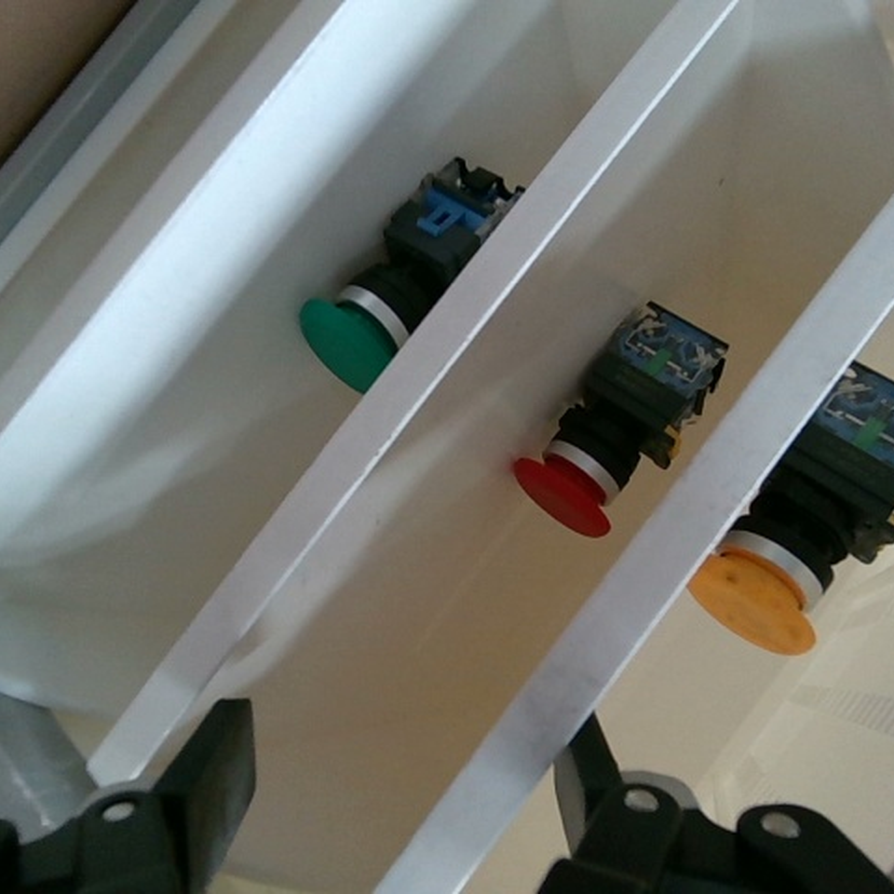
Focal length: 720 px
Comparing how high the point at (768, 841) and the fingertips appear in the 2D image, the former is lower.
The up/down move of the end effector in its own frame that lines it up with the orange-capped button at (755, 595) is 2.2 centimeters up.
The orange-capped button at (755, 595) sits 9.9 centimeters from the gripper's fingertips.
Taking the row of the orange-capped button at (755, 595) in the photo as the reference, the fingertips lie below it.
